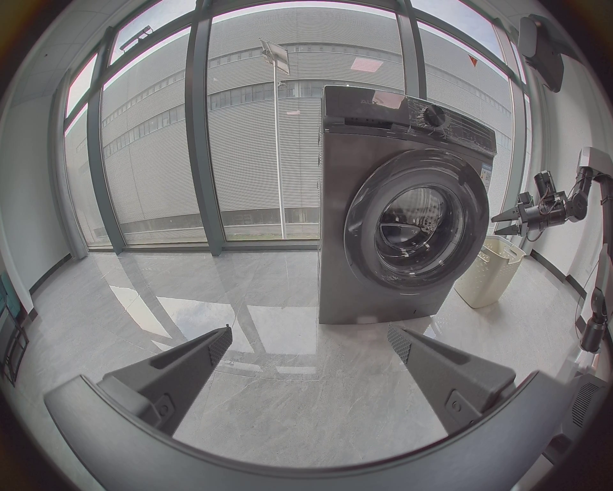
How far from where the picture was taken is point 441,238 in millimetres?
487

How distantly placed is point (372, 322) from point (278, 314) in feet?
1.411

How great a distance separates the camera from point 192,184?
3.520 ft

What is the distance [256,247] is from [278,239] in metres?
0.185

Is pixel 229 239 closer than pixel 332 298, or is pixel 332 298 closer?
pixel 332 298

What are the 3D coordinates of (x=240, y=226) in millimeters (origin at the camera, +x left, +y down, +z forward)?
(530, -147, 1273)

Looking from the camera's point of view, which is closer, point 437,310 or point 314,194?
point 437,310

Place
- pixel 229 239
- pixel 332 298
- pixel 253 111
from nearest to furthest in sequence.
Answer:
pixel 332 298 → pixel 253 111 → pixel 229 239

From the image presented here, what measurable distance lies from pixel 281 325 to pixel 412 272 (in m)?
0.576

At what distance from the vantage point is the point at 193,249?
128.9 cm

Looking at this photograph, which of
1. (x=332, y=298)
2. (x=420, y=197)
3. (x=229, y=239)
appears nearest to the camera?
(x=420, y=197)

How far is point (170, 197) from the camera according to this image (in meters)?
1.115

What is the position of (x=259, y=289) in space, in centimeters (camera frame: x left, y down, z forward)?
(26.3, 25.4, 89.8)

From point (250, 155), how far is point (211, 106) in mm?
478

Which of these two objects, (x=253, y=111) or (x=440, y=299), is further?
(x=253, y=111)

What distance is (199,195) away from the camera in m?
0.999

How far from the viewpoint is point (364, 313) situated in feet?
2.061

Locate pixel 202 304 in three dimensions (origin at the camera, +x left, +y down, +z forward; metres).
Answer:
(0.560, 0.326, 0.776)

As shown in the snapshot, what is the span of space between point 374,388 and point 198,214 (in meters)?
1.537

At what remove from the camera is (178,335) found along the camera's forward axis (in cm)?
58.7

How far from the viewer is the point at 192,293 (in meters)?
0.844

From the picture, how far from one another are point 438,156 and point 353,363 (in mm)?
731

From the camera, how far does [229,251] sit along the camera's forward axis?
1.290m
